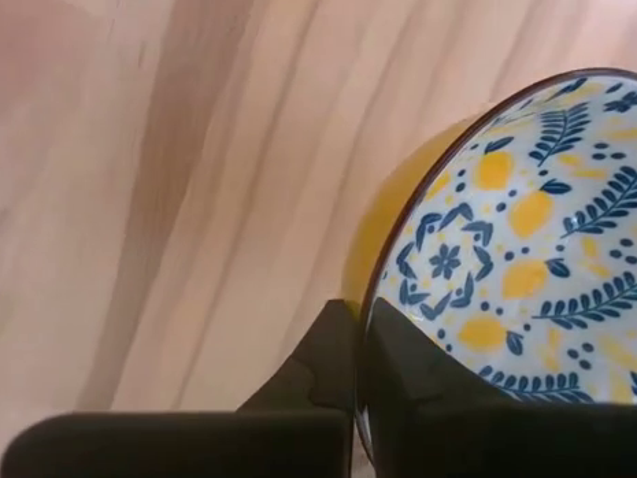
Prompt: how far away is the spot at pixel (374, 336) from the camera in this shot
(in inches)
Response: 3.3

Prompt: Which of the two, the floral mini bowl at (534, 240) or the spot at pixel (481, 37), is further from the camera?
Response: spot at pixel (481, 37)

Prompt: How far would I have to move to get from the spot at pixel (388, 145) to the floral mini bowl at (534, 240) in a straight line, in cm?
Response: 7.6

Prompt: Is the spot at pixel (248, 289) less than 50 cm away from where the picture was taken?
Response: Yep.

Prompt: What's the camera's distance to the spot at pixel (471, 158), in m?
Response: 0.133

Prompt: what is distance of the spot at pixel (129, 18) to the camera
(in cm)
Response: 15.4

